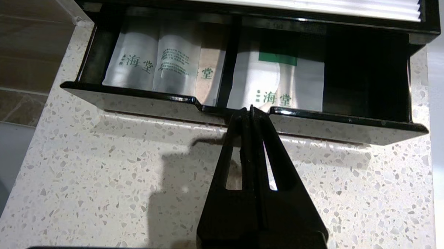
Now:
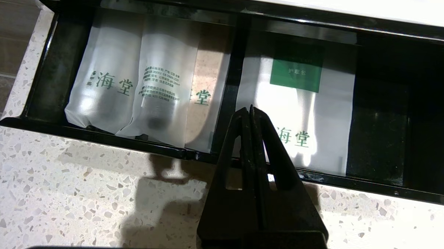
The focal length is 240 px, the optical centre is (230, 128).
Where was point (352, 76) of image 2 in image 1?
[322, 63]
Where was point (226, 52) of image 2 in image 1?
[223, 49]
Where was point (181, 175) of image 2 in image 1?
[188, 149]
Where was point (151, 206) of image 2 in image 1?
[164, 175]
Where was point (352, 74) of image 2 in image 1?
[322, 62]
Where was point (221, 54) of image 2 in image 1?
[219, 51]
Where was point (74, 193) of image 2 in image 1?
[101, 167]
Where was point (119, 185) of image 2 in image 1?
[138, 159]
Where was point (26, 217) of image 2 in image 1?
[62, 186]
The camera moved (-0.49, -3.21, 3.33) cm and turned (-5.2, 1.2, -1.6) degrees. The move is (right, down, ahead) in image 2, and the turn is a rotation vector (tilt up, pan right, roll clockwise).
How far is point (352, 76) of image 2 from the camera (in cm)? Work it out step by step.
Match in image 1: (322, 63)
Lens distortion: small
Corrected for the turn = (322, 63) rotated by (5.2, -1.2, 1.6) degrees = (321, 42)
Shift in y = 42 − 76 = -34 px
Pixels from centre = 42 − 128 = -86 px
Depth = (focal length × move down − pixels from centre × move ahead) / shift = (240 × (-3.21) − (-86) × 3.33) / (-34) = (-770.4 − (-286.38)) / (-34) = -484.02 / (-34) = 14.2 cm
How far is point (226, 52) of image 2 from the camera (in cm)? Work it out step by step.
Match in image 1: (223, 49)
Lens distortion: small
Corrected for the turn = (223, 49) rotated by (5.2, -1.2, 1.6) degrees = (220, 24)
Shift in y = 24 − 52 = -28 px
Pixels from centre = 24 − 128 = -104 px
Depth = (focal length × move down − pixels from centre × move ahead) / shift = (240 × (-3.21) − (-104) × 3.33) / (-28) = (-770.4 − (-346.32)) / (-28) = -424.08 / (-28) = 15.1 cm
